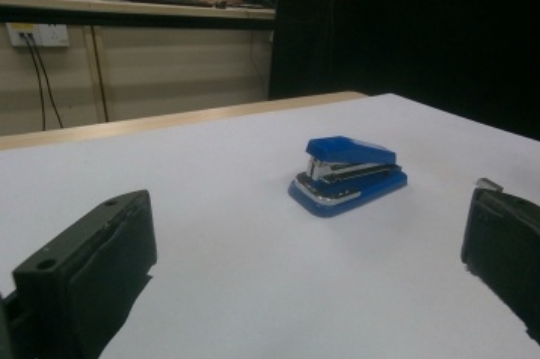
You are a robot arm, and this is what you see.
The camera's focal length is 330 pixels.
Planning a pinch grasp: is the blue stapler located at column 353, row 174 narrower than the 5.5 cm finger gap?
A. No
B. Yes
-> A
